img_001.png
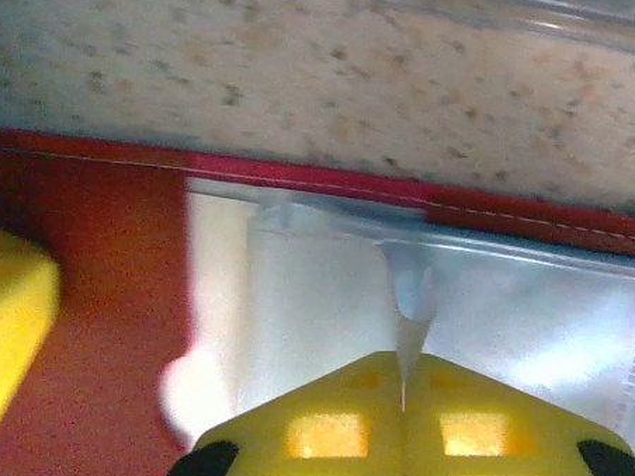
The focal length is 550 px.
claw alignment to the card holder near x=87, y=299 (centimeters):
left by 6.3 / up by 0.2
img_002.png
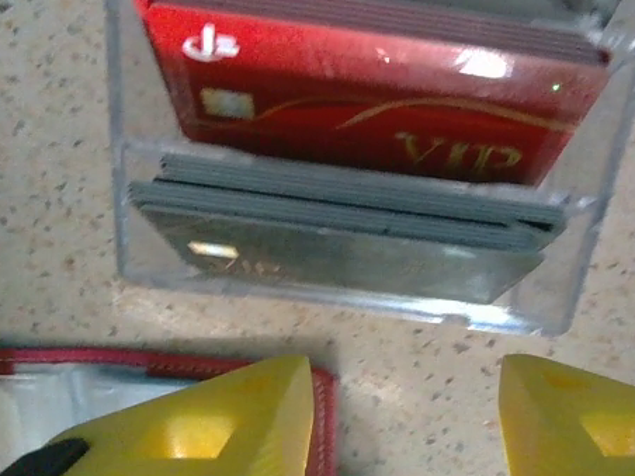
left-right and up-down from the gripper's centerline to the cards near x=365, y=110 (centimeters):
left by 0.8 / up by 3.4
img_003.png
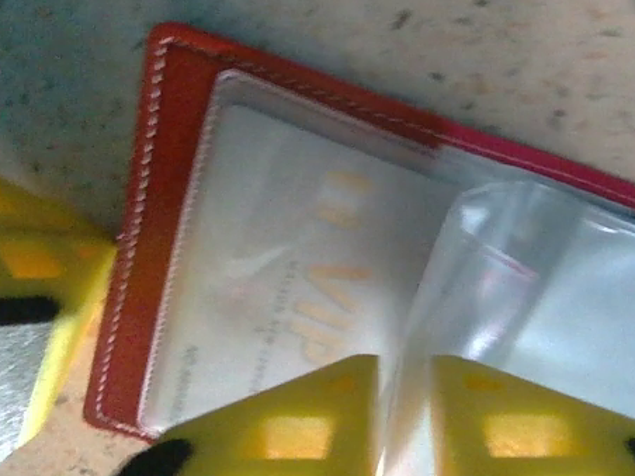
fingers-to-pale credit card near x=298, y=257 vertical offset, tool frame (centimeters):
up by 0.3
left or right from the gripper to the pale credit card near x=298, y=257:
left
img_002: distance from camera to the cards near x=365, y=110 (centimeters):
11.5
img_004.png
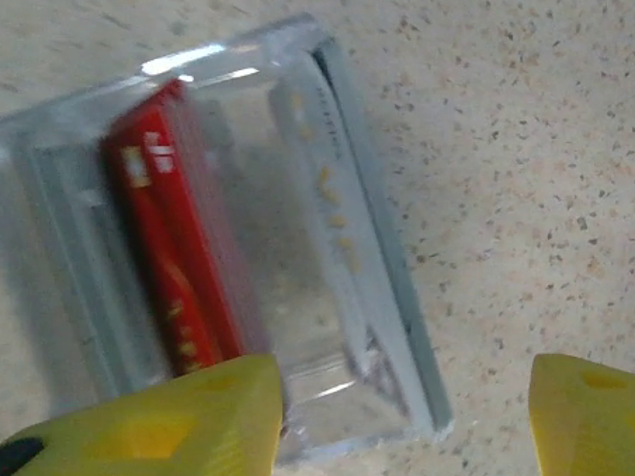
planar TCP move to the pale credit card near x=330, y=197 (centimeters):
left by 1.7 / up by 1.1
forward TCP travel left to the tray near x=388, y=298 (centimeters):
2.7
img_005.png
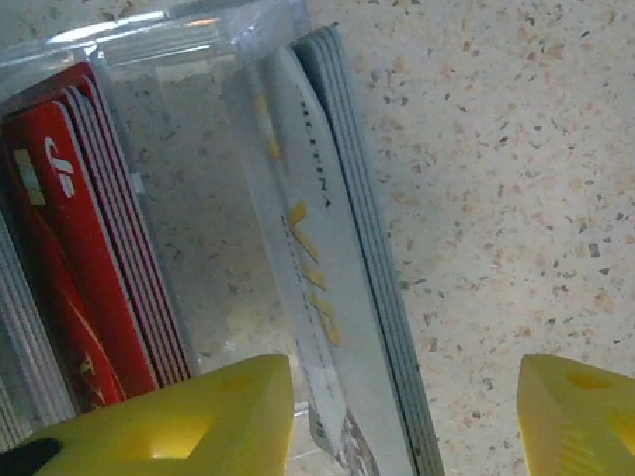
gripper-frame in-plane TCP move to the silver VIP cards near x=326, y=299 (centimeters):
left by 1.3 / up by 1.3
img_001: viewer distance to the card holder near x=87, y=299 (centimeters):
10.8
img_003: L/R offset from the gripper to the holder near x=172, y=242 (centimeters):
left by 5.1
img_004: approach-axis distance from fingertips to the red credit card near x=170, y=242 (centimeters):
5.0
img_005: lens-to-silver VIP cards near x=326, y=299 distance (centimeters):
9.2
